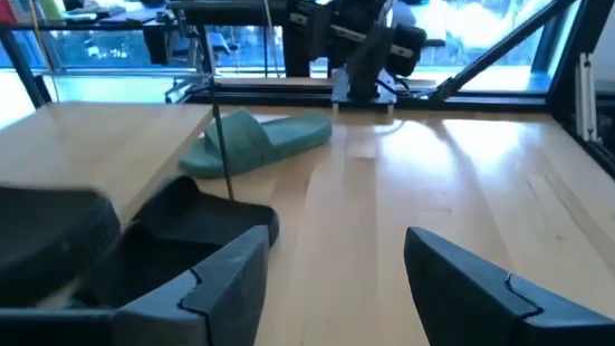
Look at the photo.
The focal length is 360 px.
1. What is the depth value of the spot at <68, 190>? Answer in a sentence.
From where the picture was taken, the spot at <68, 190> is about 21.6 cm away.
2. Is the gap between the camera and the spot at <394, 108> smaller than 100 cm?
yes
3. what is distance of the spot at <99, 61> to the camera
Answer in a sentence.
The spot at <99, 61> lies at roughly 302.5 cm from the camera.
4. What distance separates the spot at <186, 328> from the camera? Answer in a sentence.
Looking through the camera, the spot at <186, 328> is about 4.4 cm away.
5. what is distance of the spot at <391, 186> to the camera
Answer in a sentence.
The spot at <391, 186> lies at roughly 50.9 cm from the camera.
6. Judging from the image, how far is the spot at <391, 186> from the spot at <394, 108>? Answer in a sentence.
The segment joining the spot at <391, 186> and the spot at <394, 108> has a length of 27.5 cm.
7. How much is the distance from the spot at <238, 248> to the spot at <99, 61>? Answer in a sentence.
Measured point to point, the spot at <238, 248> and the spot at <99, 61> are 353.7 cm apart.
